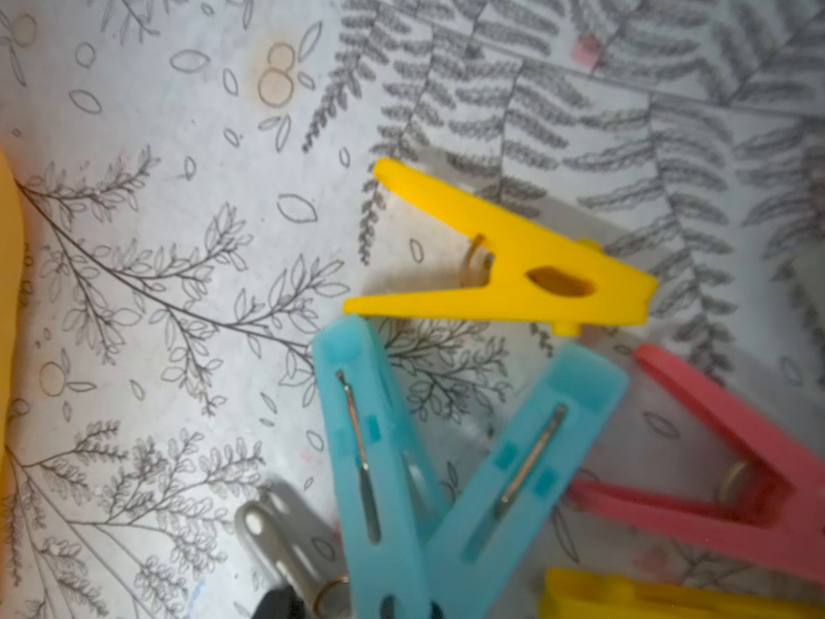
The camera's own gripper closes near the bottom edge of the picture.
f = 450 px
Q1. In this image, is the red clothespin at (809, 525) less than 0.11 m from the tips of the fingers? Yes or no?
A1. yes

